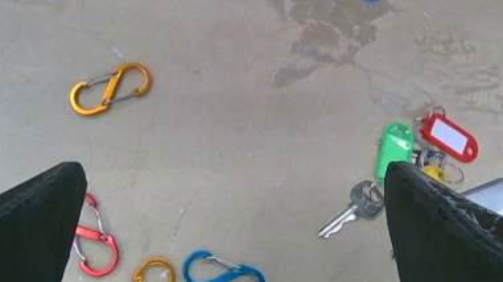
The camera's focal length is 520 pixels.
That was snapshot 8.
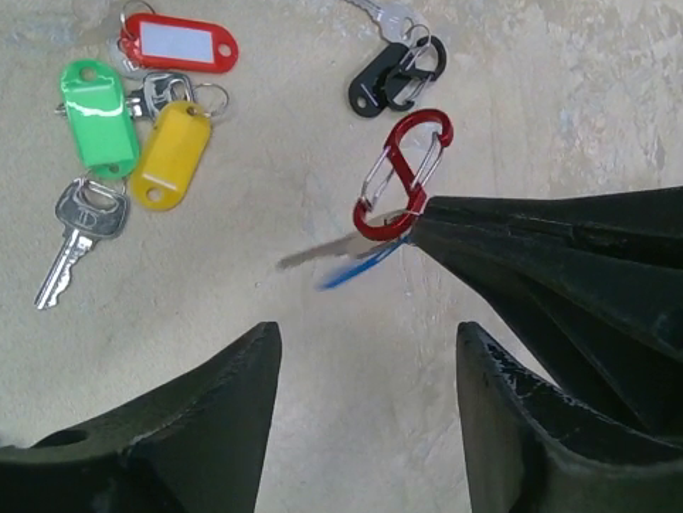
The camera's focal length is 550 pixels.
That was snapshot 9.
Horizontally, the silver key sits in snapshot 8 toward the right.
